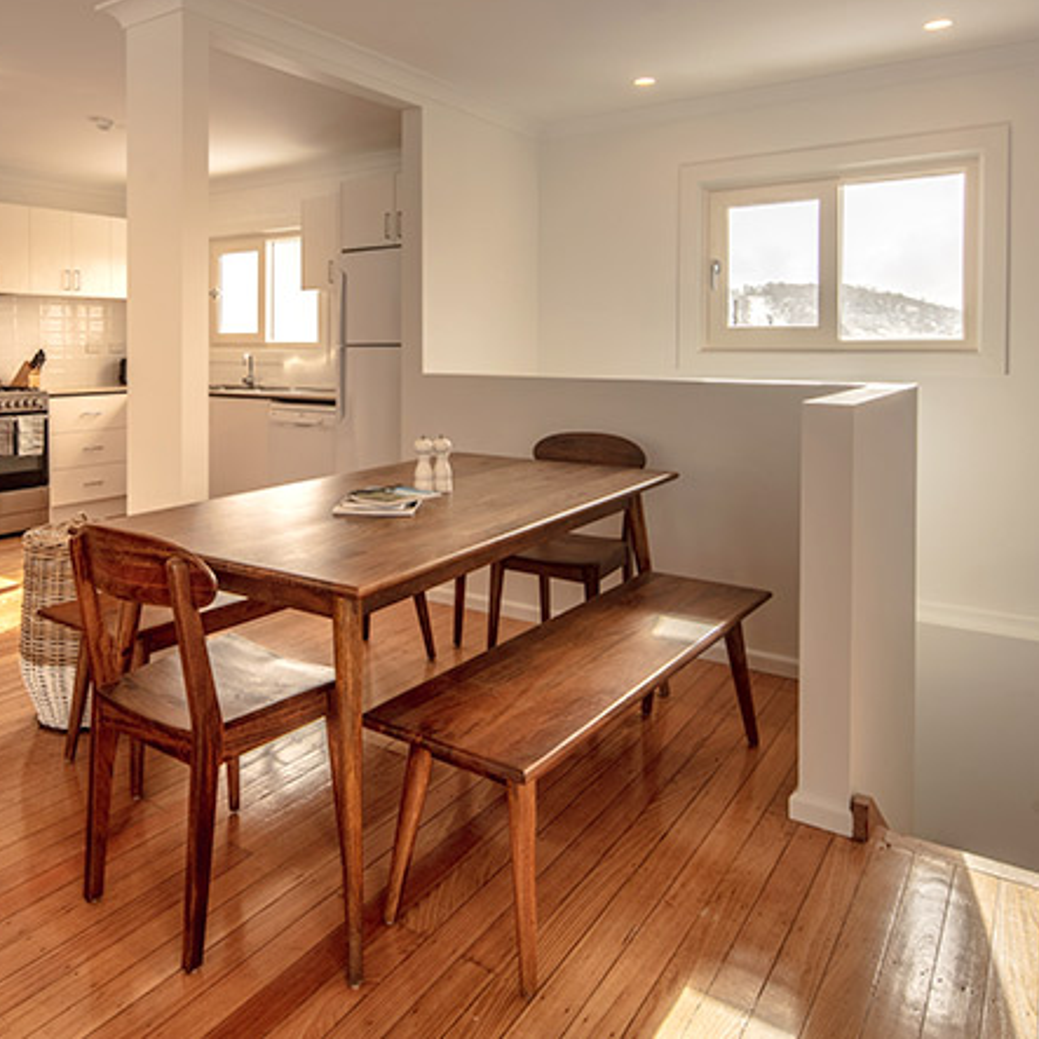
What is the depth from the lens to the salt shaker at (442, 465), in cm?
295.1
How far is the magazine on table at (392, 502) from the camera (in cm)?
260.0
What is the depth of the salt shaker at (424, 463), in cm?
296.1
